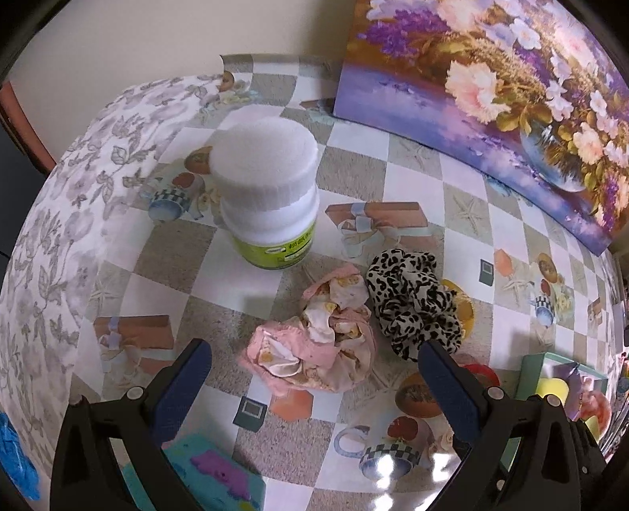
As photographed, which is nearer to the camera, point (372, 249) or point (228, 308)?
point (228, 308)

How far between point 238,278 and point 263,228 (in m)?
0.076

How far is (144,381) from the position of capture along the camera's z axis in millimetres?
141

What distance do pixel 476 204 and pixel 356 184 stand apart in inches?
5.68

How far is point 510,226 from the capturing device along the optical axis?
22.5 centimetres

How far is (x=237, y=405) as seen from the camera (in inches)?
5.71

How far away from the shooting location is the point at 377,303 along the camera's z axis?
0.166 metres

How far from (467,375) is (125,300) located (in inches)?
9.60

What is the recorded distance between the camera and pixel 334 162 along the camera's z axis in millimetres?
234

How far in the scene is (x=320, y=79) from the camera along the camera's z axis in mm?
265

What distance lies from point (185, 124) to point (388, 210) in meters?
0.271

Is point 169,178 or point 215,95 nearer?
point 169,178

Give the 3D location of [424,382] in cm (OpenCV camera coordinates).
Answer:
(8.7, 9.9, 15.9)

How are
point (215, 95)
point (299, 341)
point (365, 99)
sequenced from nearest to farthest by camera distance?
point (299, 341)
point (365, 99)
point (215, 95)

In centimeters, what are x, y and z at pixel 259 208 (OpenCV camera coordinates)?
(-2.4, -2.1, 10.6)

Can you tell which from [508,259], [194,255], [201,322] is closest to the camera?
[201,322]

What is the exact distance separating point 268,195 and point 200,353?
0.074 m

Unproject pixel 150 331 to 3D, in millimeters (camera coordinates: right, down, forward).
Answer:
(-133, 59, 158)

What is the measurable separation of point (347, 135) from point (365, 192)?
3.32 inches

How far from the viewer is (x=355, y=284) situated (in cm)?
16.9

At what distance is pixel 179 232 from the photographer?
0.635 ft

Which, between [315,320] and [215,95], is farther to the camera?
[215,95]

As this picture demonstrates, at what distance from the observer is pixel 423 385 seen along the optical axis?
0.159 metres
